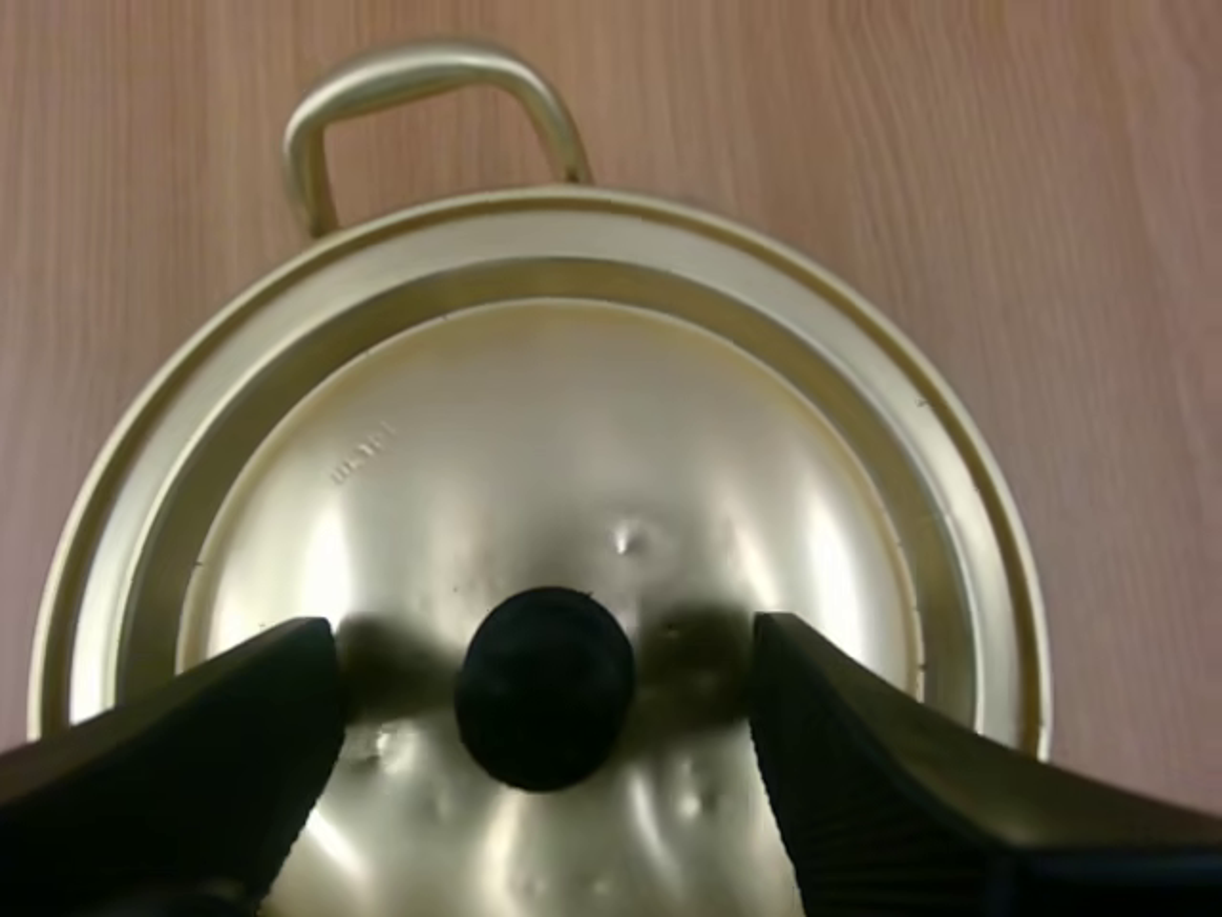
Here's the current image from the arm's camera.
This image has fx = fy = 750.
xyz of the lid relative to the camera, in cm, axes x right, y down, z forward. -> (-0.5, -1.2, 13.6)
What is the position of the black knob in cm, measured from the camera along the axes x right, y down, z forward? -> (-1.2, 3.3, 11.6)
